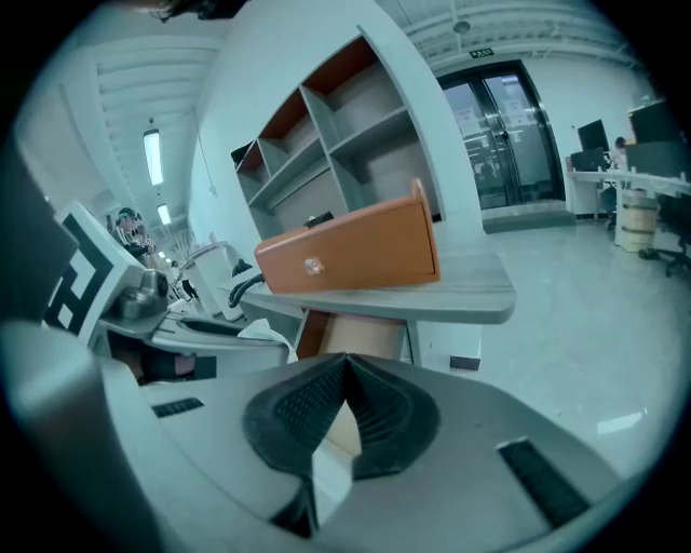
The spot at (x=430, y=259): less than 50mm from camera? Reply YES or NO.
NO.
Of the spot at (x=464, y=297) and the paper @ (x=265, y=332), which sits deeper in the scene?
paper @ (x=265, y=332)
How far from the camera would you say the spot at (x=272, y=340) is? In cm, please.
12.5
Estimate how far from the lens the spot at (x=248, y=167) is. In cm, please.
71.4
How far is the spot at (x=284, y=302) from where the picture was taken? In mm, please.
227
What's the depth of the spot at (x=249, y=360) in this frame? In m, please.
0.099
